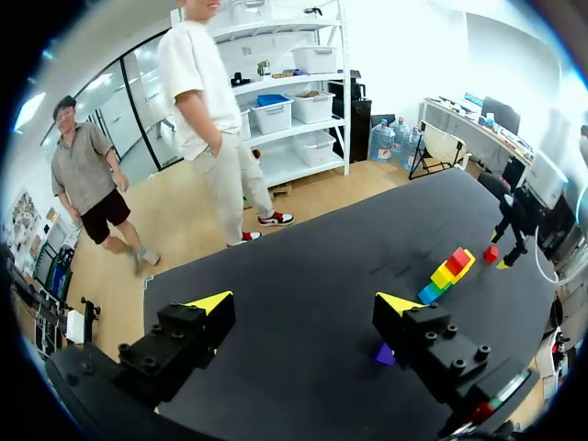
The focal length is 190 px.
Need the farther of the spot at <360, 159> and the spot at <344, 74> from the camera. Use a full sentence.
Of the pair the spot at <360, 159> and the spot at <344, 74>, the one farther out is the spot at <360, 159>.

Need the farther of the spot at <156, 168> and the spot at <277, 82> from the camera. Use a full sentence.
Of the pair the spot at <156, 168> and the spot at <277, 82>, the one farther out is the spot at <156, 168>.

Need the farther of the spot at <369, 267> and the spot at <374, 111> from the camera. Use a full sentence.
Of the pair the spot at <369, 267> and the spot at <374, 111>, the one farther out is the spot at <374, 111>.

Distance from the spot at <277, 82> to the spot at <374, 111>? In feet, please. No need to be exact. Use a full sentence.
The spot at <374, 111> and the spot at <277, 82> sit about 4 feet from each other.

